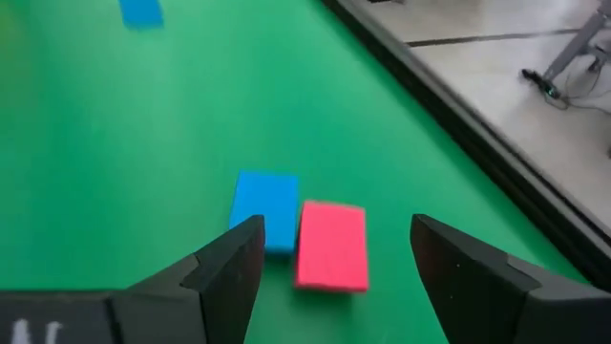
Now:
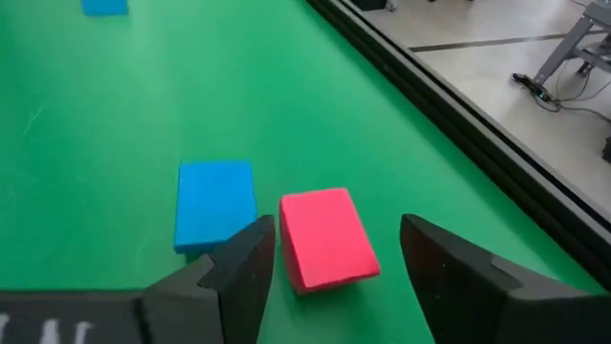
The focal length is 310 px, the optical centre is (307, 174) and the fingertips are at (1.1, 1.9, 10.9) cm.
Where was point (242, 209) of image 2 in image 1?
[286, 218]
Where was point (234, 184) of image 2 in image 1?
[280, 195]
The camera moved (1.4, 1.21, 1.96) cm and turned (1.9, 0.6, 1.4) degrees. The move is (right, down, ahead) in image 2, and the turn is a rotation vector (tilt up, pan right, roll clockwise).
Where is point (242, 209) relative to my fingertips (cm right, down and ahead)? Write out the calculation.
Match in image 1: (286, 218)
Lens distortion: small
With the camera's turn undone = (286, 218) rotated by (-1.9, -0.6, -1.4) degrees = (284, 229)
Shift in x = 284 - 242 = 42 px
Pixels from centre = 284 - 307 = -23 px
Depth = (focal length * move right - pixels from centre * move ahead) / shift = (310 * 1.4 - (-23) * 1.96) / 42 = (434 - (-45.08)) / 42 = 479.08 / 42 = 11.4 cm
Right of the camera = (x - centre x) * depth / focal length = (242 - 307) * 11.4 / 310 = -2.4 cm
Down from the camera = (y - centre y) * depth / focal length = (209 - 174) * 11.4 / 310 = 1.3 cm
Offset = (right, down, depth) - fingertips = (-2.4, 1.3, 11.4) - (1.1, 1.9, 10.9) = (-3.5, -0.6, 0.5) cm
Between the fingers? maybe
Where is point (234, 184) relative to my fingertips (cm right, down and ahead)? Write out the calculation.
Match in image 1: (280, 195)
Lens distortion: small
With the camera's turn undone = (280, 195) rotated by (-1.9, -0.6, -1.4) degrees = (277, 206)
Shift in x = 277 - 234 = 43 px
Pixels from centre = 277 - 307 = -30 px
Depth = (focal length * move right - pixels from centre * move ahead) / shift = (310 * 1.4 - (-30) * 1.96) / 43 = (434 - (-58.8)) / 43 = 492.8 / 43 = 11.5 cm
Right of the camera = (x - centre x) * depth / focal length = (234 - 307) * 11.5 / 310 = -2.7 cm
Down from the camera = (y - centre y) * depth / focal length = (184 - 174) * 11.5 / 310 = 0.4 cm
Offset = (right, down, depth) - fingertips = (-2.7, 0.4, 11.5) - (1.1, 1.9, 10.9) = (-3.8, -1.5, 0.6) cm
Between the fingers? maybe
